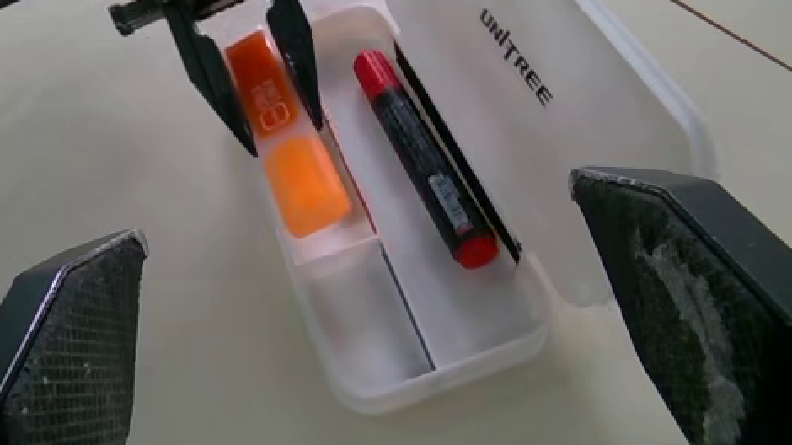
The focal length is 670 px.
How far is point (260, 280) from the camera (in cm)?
27.8
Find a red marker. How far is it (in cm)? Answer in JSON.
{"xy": [423, 159], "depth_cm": 28.2}
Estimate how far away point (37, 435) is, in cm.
6.5
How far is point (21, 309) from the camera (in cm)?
7.2
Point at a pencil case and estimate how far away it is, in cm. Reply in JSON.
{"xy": [540, 117], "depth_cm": 23.2}
